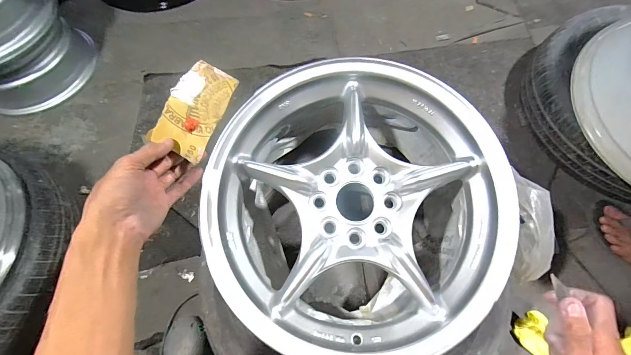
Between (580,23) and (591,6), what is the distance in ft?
0.82

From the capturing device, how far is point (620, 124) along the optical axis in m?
0.63

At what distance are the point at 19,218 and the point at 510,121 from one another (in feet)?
3.80

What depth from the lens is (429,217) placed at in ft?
1.95

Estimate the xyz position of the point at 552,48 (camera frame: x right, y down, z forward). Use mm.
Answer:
(575, -314, 769)

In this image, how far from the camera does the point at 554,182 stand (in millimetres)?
766

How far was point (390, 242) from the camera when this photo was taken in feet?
1.36

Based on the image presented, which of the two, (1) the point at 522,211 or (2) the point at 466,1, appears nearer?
(1) the point at 522,211

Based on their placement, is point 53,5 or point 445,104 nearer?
point 445,104

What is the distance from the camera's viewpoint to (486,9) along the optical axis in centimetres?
99.1

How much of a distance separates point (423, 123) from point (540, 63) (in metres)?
0.51

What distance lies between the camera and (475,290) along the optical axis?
402 mm

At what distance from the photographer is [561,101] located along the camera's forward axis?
0.71m

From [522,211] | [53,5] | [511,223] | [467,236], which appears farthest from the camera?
[53,5]

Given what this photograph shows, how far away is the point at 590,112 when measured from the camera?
666 mm

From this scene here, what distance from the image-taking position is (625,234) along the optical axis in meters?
0.68

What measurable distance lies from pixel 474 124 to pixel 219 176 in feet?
1.17

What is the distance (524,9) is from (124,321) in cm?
126.0

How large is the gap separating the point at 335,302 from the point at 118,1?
137.0 cm

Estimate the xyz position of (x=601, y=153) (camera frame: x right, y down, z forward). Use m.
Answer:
(0.597, -0.050, 0.661)

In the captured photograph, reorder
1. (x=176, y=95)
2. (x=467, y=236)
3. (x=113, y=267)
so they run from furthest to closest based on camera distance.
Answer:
(x=467, y=236)
(x=176, y=95)
(x=113, y=267)

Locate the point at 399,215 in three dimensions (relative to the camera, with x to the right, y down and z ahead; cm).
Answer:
(11.5, 5.2, 43.0)

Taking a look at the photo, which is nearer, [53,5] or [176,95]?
[176,95]
